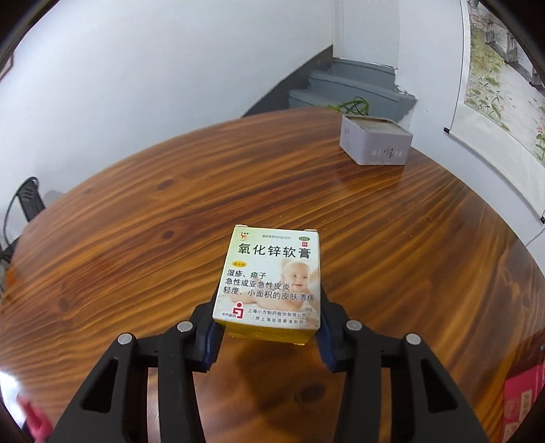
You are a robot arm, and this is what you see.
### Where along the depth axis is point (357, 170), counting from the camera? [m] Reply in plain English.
0.276 m or so.

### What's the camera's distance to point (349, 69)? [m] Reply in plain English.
About 1.252 m from the camera.

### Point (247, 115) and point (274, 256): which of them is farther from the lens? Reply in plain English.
It's point (247, 115).

